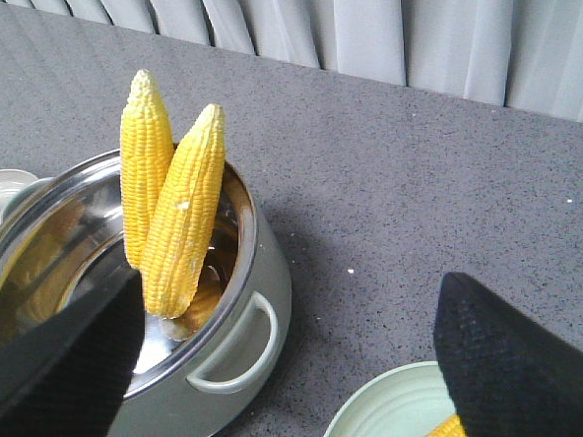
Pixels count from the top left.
What's the planar correction from the current tool axis to the green plate at (392, 407) in millimeters? Roughly is fine.
Answer: right: 77, then down: 226
Would the gripper still be short of the green plate at (392, 407) after advancing 130 mm in the direction it points? Reply YES or NO.
Answer: YES.
What distance is the pot at (261, 294) from the robot's fingertips in millimeters? Roughly is fine.
Answer: 238
